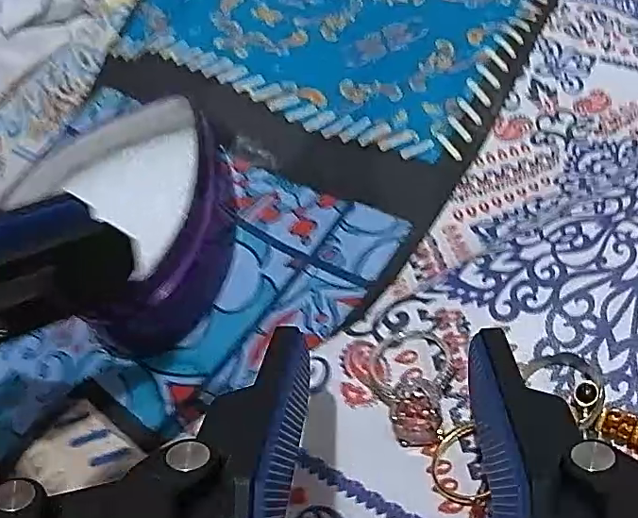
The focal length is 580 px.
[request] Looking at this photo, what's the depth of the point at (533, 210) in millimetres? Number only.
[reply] 195
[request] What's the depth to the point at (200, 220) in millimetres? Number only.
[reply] 197
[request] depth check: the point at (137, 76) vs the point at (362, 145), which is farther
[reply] point at (137, 76)
